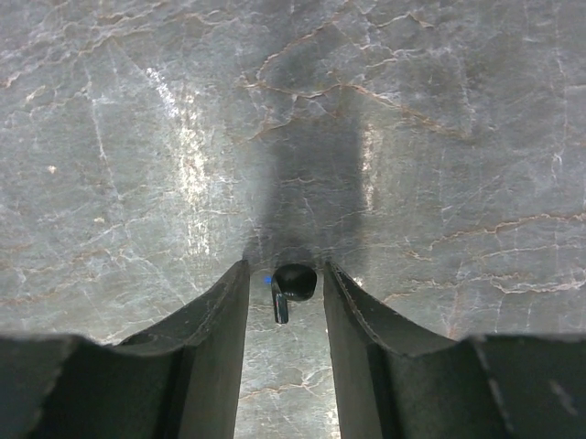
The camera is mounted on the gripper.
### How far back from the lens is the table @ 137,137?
0.136 metres.

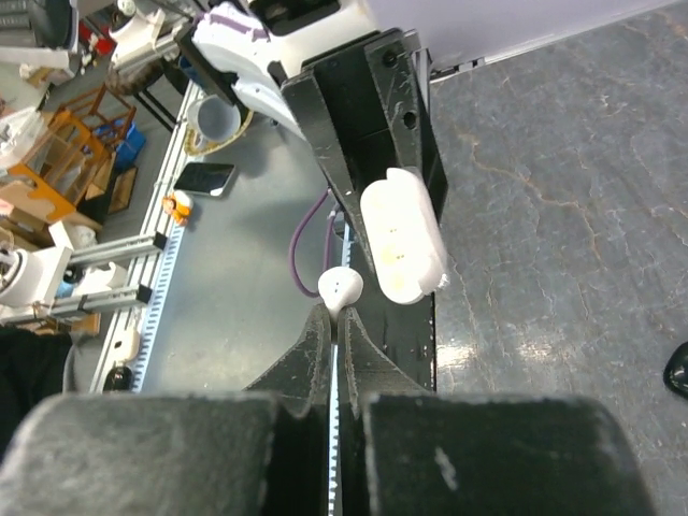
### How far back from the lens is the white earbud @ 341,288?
0.146 metres.

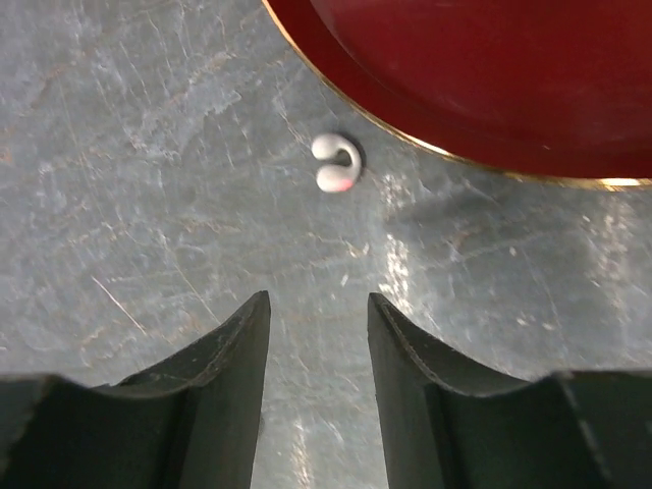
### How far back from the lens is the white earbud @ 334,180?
0.189 metres.

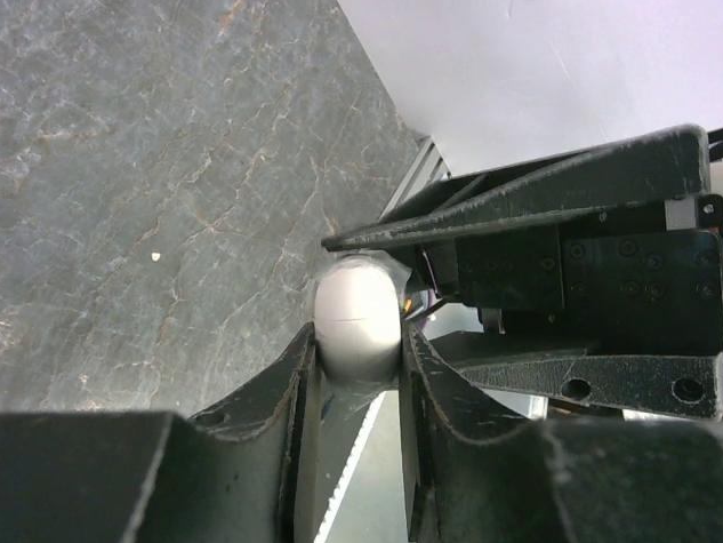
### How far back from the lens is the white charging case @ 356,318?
0.118 metres.

